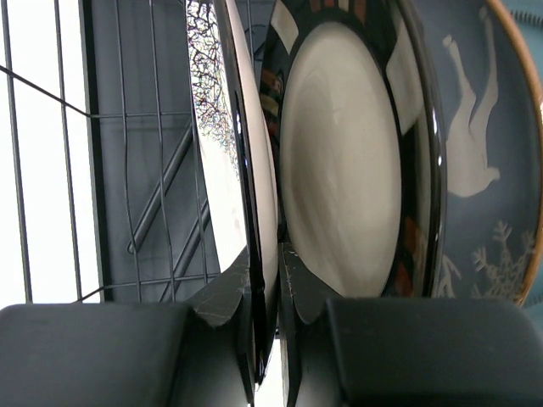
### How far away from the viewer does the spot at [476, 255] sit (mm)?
I'd estimate 143 millimetres.

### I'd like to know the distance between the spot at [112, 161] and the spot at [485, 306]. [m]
Best guess: 0.294 metres.

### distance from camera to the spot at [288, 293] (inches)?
That's 3.5 inches.

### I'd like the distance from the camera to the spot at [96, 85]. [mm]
I'd say 279 millimetres.

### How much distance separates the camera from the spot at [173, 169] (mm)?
Looks like 291 millimetres.

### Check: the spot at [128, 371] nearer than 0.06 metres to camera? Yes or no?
Yes.

